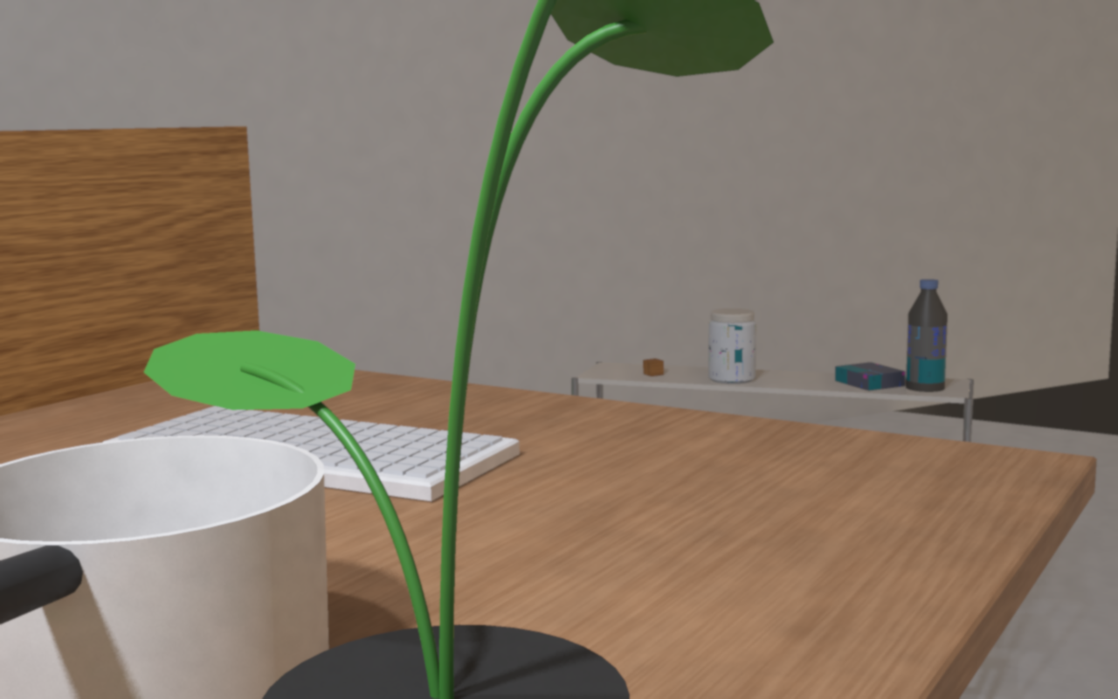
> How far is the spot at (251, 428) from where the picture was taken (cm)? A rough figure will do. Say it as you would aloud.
ninety-nine centimetres
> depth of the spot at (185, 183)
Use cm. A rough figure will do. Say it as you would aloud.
one hundred twenty-nine centimetres
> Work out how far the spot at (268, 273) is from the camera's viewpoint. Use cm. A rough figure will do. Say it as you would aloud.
three hundred seventy-two centimetres
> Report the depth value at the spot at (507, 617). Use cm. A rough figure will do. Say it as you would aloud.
sixty-five centimetres
